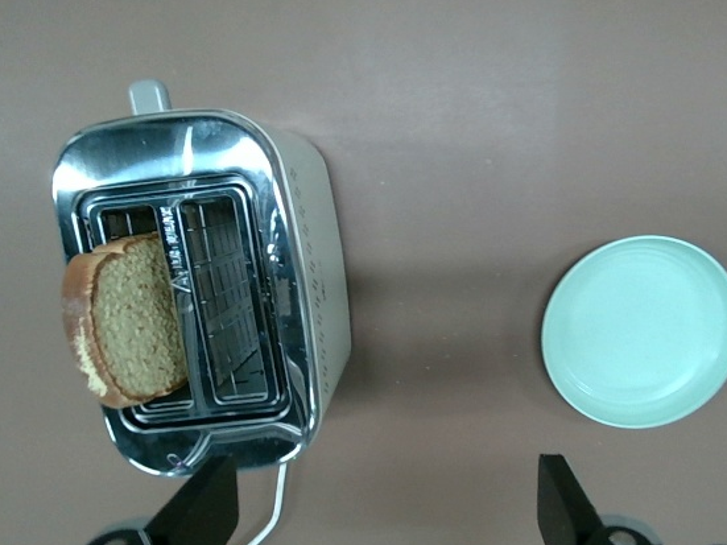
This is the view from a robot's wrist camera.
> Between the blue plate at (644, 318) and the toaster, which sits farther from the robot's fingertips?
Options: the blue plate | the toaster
the blue plate
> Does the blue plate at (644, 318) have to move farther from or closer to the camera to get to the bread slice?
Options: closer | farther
closer
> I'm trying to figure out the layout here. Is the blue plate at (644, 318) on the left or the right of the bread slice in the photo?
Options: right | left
right
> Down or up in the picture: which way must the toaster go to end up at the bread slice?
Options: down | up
down
